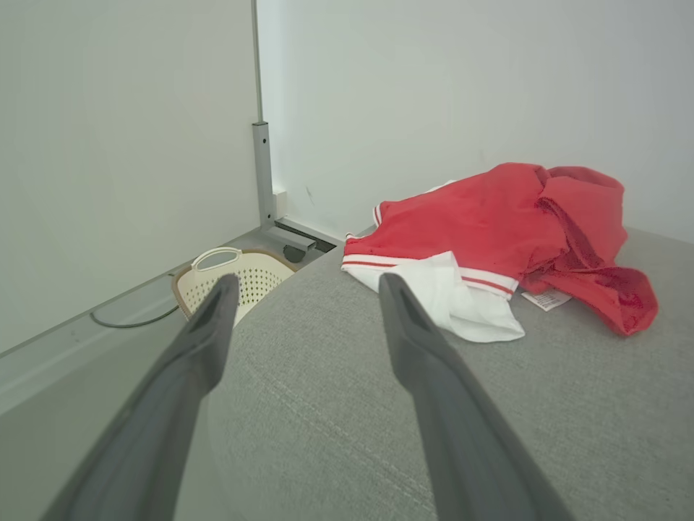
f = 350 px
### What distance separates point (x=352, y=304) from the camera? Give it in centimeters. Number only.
33.1

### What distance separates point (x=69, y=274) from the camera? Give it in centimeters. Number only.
64.1

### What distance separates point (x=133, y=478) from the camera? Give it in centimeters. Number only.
5.1

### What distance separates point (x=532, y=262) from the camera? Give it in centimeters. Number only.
31.7

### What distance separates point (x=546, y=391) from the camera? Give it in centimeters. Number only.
25.0

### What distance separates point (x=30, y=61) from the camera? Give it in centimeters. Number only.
50.3

